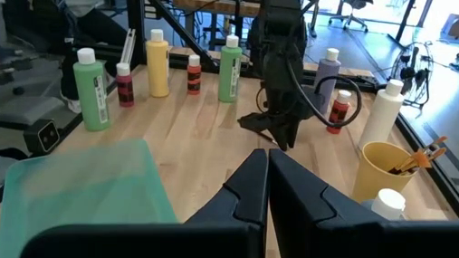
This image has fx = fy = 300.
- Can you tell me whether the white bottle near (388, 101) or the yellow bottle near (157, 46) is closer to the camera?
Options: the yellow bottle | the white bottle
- the white bottle
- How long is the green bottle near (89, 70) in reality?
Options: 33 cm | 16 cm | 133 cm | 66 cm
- 16 cm
